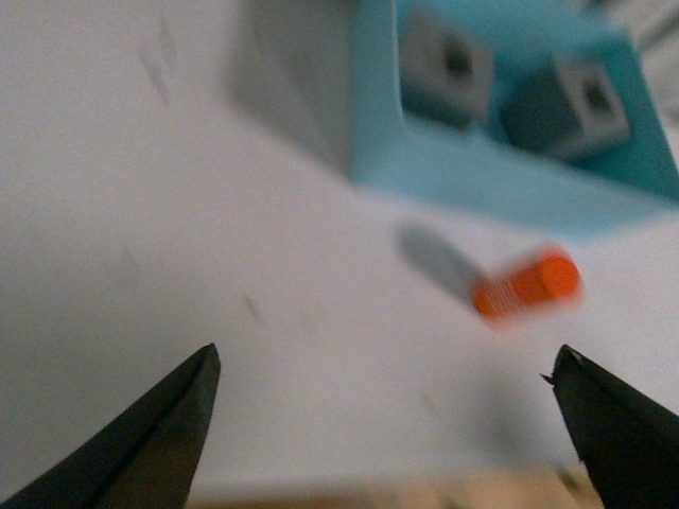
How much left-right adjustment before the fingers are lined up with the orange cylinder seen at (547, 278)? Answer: 148 mm to the right.
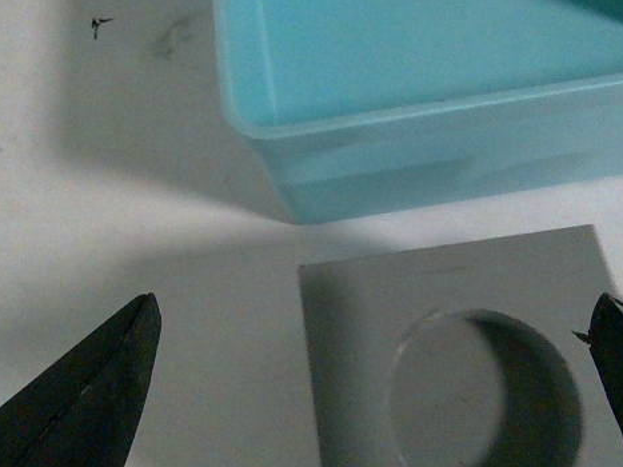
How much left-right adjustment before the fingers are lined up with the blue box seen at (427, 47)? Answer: 52 mm to the right.
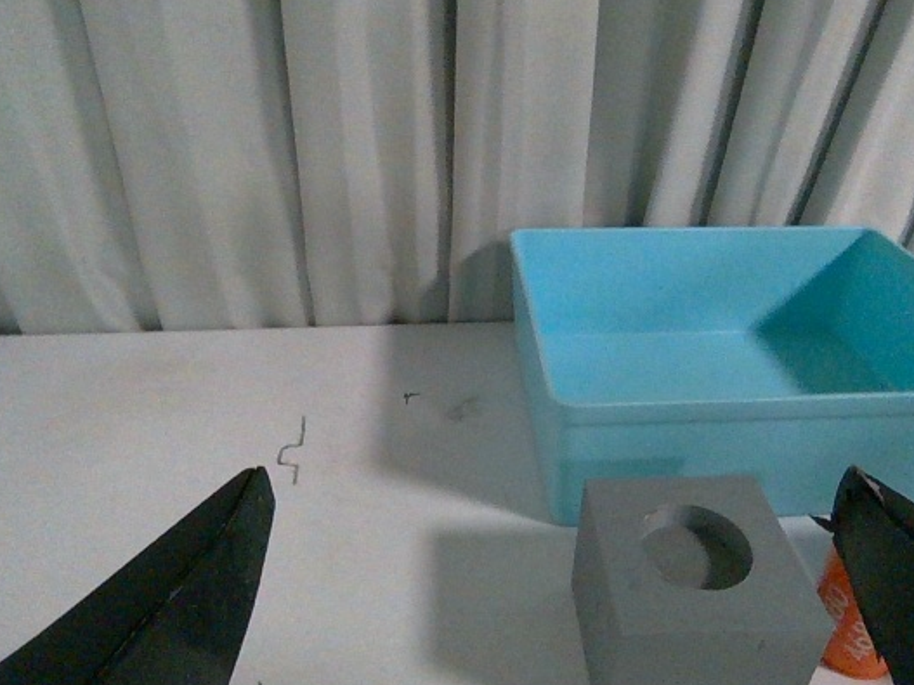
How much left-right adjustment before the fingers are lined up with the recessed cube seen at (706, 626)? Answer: 86 mm to the right.
